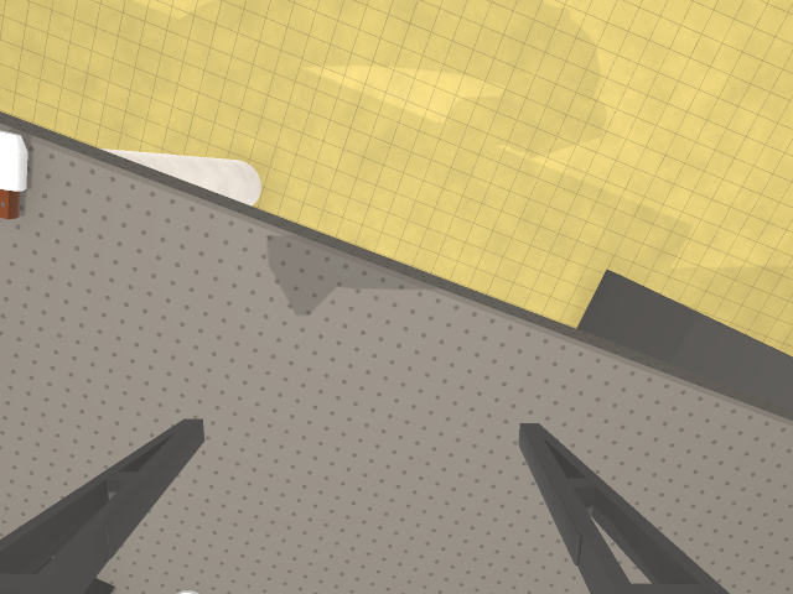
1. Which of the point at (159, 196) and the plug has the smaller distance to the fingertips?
the point at (159, 196)
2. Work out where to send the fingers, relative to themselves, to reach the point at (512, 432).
right by 0.062 m, down by 0.045 m and forward by 0.083 m
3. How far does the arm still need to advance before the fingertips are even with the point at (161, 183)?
approx. 0.083 m
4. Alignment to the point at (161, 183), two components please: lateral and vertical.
left by 0.089 m and up by 0.067 m
